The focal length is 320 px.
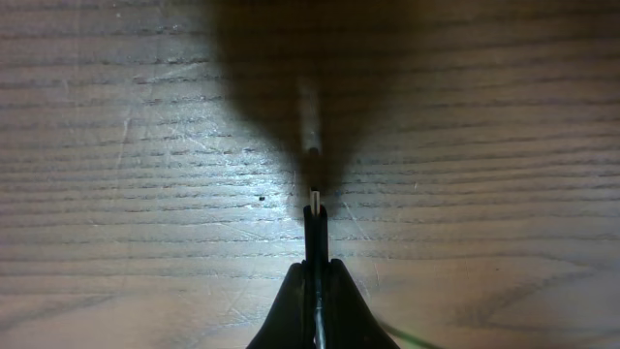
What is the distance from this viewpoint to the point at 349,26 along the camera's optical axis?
0.07 m

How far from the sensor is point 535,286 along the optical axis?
0.429ft

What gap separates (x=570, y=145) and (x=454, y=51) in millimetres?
49

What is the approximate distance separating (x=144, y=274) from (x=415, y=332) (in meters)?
0.12

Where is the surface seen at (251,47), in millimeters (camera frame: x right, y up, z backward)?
(-13, 28, -70)

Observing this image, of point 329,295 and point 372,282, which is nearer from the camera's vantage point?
point 329,295

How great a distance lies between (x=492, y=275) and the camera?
125 mm

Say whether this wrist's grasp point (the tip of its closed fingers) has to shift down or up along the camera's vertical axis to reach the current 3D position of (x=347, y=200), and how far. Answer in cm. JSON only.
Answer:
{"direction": "up", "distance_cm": 2.6}

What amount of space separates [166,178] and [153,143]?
1.2 cm

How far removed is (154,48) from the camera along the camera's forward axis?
0.07 m

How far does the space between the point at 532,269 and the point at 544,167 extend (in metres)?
0.05

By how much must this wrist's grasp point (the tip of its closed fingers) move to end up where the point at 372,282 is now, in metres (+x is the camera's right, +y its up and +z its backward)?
(0.026, -0.008, -0.029)

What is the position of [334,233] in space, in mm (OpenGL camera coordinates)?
(9, -20, -106)

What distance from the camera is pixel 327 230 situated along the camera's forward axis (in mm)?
105

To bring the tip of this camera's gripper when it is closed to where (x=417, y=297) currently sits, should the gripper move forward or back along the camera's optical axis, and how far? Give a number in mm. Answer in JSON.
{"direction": "forward", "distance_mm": 36}

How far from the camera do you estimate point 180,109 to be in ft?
0.26

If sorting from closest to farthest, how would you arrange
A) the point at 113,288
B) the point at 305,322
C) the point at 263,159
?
the point at 305,322 → the point at 263,159 → the point at 113,288

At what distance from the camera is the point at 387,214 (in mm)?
103

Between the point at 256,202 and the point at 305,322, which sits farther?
the point at 256,202

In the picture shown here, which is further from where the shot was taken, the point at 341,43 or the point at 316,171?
the point at 316,171

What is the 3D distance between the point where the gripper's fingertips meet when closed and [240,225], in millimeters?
29

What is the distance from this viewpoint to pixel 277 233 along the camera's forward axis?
105 mm

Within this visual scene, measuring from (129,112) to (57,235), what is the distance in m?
0.06

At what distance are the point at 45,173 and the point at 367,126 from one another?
91 millimetres

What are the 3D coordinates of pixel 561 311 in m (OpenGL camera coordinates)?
(0.117, -0.064, -0.143)

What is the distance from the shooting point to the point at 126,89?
2.94 inches

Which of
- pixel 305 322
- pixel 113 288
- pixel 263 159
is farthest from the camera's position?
pixel 113 288
